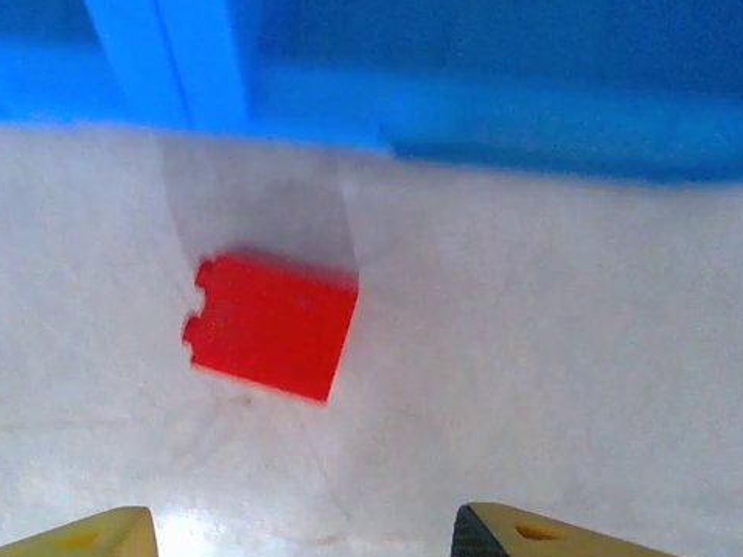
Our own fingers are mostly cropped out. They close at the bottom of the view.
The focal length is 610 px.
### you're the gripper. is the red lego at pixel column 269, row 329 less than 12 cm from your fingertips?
yes

